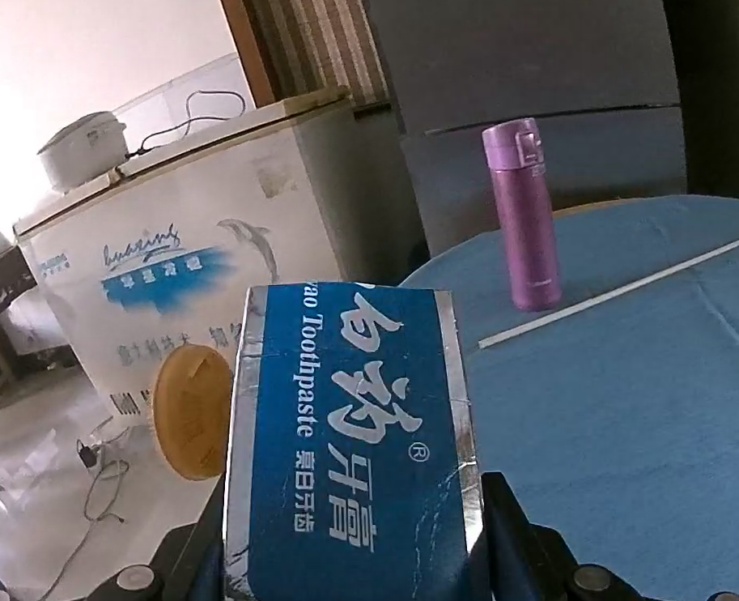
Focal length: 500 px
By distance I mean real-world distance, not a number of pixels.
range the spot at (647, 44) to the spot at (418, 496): 98.6 cm
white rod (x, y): (626, 289)
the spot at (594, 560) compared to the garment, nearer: garment not found
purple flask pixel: (524, 217)
